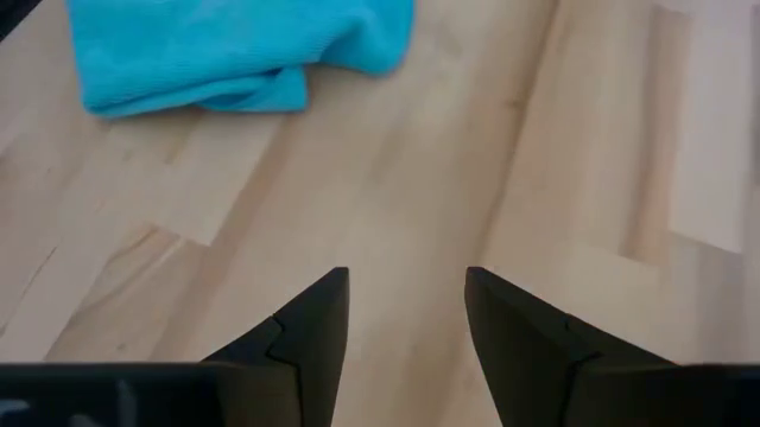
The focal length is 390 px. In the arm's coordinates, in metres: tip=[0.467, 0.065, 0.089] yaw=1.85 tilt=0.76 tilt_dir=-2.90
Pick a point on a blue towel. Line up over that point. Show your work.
Blue towel: pixel (215, 53)
Going straight down, the gripper lands at: (392, 324)
Error right in the image ≈ -0.103 m
Error up in the image ≈ 0.143 m
Image right, in the arm's axes = (cos(yaw), sin(yaw)) = (cos(1.85), sin(1.85)) = (-0.276, 0.961)
Image up, in the arm's axes = (-sin(yaw), cos(yaw)) = (-0.961, -0.276)
Move = error right * image right + error up * image up = -0.103 * (-0.276, 0.961) + 0.143 * (-0.961, -0.276) = (-0.109, -0.138) m
New position = tip + move = (0.467, 0.065) + (-0.109, -0.138) = (0.358, -0.073) m
Length of the move = sqrt((-0.109)^2 + (-0.138)^2) = 0.176 m
Lined up before the move (within 0.02 m)? 0.176 >= 0.02, so no
